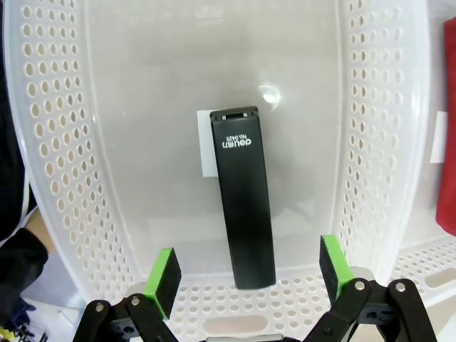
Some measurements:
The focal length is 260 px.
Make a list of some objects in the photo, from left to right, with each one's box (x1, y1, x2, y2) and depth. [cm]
- white plastic basket: [4, 0, 430, 341]; 16.6 cm
- white plastic basket: [392, 237, 456, 307]; 20.4 cm
- red cloth: [436, 18, 456, 236]; 18.8 cm

